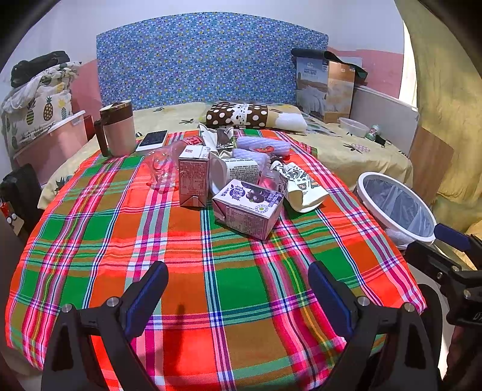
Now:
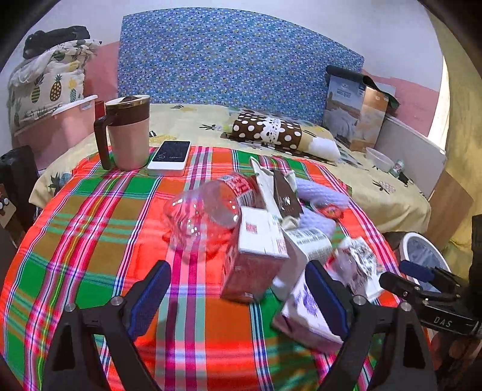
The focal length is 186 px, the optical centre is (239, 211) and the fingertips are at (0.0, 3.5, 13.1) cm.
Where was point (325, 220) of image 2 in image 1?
[257, 153]
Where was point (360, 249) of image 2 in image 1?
[292, 170]
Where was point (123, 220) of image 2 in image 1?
[120, 181]
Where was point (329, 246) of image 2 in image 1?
[255, 165]
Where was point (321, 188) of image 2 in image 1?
[266, 140]
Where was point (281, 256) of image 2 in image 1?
[203, 159]
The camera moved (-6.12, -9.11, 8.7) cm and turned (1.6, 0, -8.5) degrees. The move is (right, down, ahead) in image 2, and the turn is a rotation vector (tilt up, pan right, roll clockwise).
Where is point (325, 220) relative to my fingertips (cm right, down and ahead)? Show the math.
Same point in image 1: (257, 153)
Lens distortion: too large to triangulate
Depth: about 20.8 cm
Right of the camera: about 10.5 cm
Down from the camera: about 1.1 cm
Offset = (right, down, depth) - fingertips = (10.5, 1.1, 20.8) - (0.0, 3.5, 13.1) = (10.5, -2.4, 7.7) cm
Between the fingers? no
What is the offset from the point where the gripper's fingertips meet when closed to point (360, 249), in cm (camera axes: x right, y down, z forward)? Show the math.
Same point in image 1: (292, 170)
Lens distortion: too large to triangulate
Depth: about 19.6 cm
Right of the camera: about 15.5 cm
Down from the camera: about 4.9 cm
Offset = (right, down, depth) - fingertips = (15.5, 4.9, 19.6) - (0.0, 3.5, 13.1) = (15.5, 1.4, 6.5) cm
Between the fingers? no
